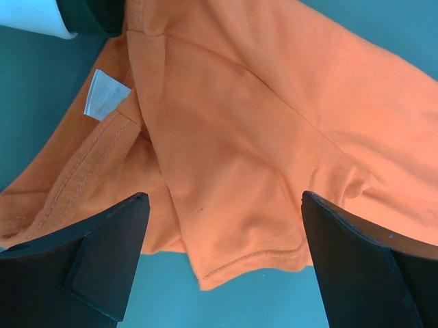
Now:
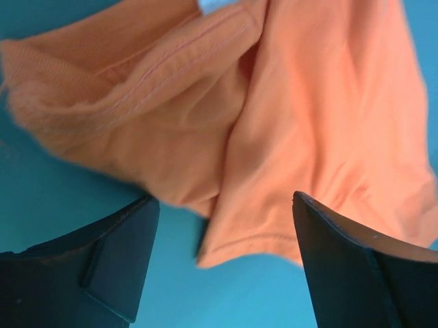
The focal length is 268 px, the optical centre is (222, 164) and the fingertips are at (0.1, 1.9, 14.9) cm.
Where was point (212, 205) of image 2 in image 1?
[182, 245]
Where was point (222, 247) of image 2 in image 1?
[214, 272]
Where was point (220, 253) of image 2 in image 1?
[216, 276]
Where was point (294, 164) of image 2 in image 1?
[255, 188]
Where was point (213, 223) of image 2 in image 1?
[191, 257]
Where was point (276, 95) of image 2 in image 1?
[189, 150]
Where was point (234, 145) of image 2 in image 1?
[174, 200]
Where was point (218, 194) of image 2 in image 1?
[180, 237]
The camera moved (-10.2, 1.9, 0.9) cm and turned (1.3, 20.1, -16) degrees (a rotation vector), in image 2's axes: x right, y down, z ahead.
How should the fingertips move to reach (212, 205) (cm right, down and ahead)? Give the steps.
Same point in image 1: (182, 245)
Lens distortion: small
Corrected for the turn = (182, 245) rotated by (-1.3, -20.1, 16) degrees = (50, 233)
Parallax in x = 50 - 212 = -162 px
Pixels from centre = 50 - 222 = -172 px
Depth = (focal length * move right - pixels from centre * move ahead) / parallax = (268 * (-10.2) - (-172) * 0.9) / (-162) = (-2733.6 - (-154.8)) / (-162) = -2578.8 / (-162) = 15.9 cm
Right of the camera = (x - centre x) * depth / focal length = (212 - 222) * 15.9 / 268 = -0.6 cm
Down from the camera = (y - centre y) * depth / focal length = (205 - 164) * 15.9 / 268 = 2.4 cm
Offset = (right, down, depth) - fingertips = (-0.6, 2.4, 15.9) - (0.1, 1.9, 14.9) = (-0.7, 0.5, 1.0) cm
Would closing now pinch that exact spot? maybe
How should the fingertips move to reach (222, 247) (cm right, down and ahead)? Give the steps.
Same point in image 1: (214, 272)
Lens distortion: small
Corrected for the turn = (214, 272) rotated by (-1.3, -20.1, 16) degrees = (80, 269)
Parallax in x = 80 - 222 = -142 px
Pixels from centre = 80 - 222 = -142 px
Depth = (focal length * move right - pixels from centre * move ahead) / parallax = (268 * (-10.2) - (-142) * 0.9) / (-142) = (-2733.6 - (-127.8)) / (-142) = -2605.8 / (-142) = 18.4 cm
Right of the camera = (x - centre x) * depth / focal length = (222 - 222) * 18.4 / 268 = 0.0 cm
Down from the camera = (y - centre y) * depth / focal length = (247 - 164) * 18.4 / 268 = 5.7 cm
Offset = (right, down, depth) - fingertips = (0.0, 5.7, 18.4) - (0.1, 1.9, 14.9) = (-0.1, 3.8, 3.5) cm
Would closing now pinch that exact spot? no
